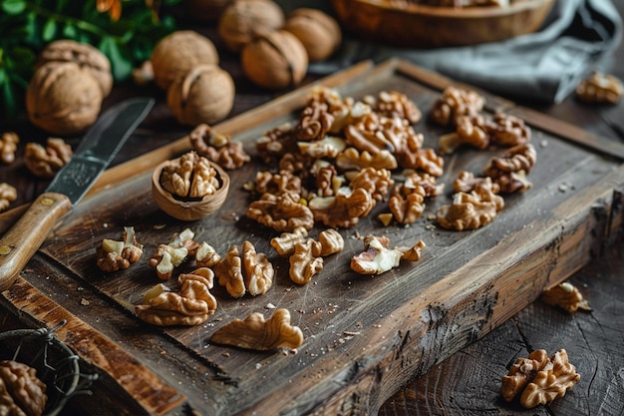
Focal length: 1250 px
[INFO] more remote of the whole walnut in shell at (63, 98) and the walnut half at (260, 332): whole walnut in shell
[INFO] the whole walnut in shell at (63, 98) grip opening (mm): 37
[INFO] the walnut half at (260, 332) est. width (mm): 15
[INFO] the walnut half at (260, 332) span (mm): 35
